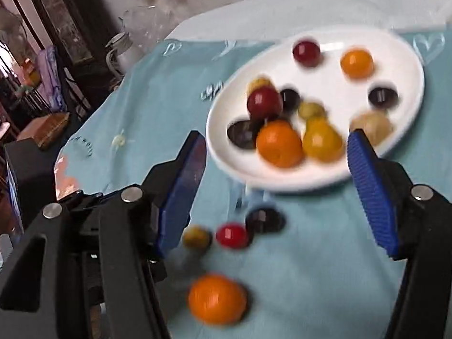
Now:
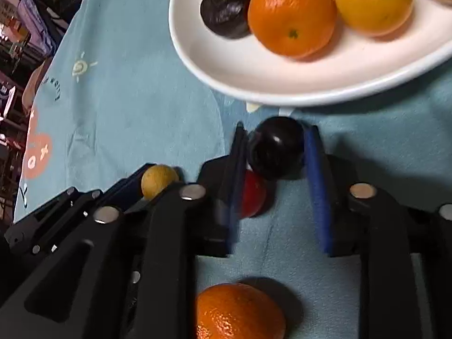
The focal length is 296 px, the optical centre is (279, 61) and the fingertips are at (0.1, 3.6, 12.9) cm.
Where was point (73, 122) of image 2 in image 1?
[108, 179]
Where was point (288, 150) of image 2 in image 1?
[267, 224]
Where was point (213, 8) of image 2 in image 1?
[235, 133]
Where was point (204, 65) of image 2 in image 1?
[225, 162]
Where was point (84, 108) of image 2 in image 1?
[119, 172]
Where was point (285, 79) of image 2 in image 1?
[269, 178]
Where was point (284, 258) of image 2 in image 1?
[251, 271]
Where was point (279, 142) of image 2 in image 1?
[264, 221]
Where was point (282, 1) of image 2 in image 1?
[275, 140]
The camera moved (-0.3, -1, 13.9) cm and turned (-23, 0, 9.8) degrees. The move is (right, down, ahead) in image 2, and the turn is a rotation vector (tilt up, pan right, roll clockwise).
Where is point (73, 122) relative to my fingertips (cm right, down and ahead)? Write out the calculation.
Same point in image 1: (108, 179)
Lens distortion: too large to triangulate
Estimated depth ≈ 26.5 cm
Right of the camera ≈ -22.9 cm
Down from the camera ≈ 6.8 cm
From the fingertips = (right, down, depth) − fingertips = (-22.9, 6.8, 26.5) − (0.1, 3.6, 12.9) = (-23.0, 3.2, 13.6) cm
Between the fingers? no
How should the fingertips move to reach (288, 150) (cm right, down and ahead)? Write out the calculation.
Same point in image 1: (267, 224)
Lens distortion: too large to triangulate
Estimated depth ≈ 12.1 cm
Right of the camera ≈ 0.4 cm
Down from the camera ≈ 3.8 cm
From the fingertips = (right, down, depth) − fingertips = (0.4, 3.8, 12.1) − (0.1, 3.6, 12.9) = (0.3, 0.2, -0.8) cm
Between the fingers? yes
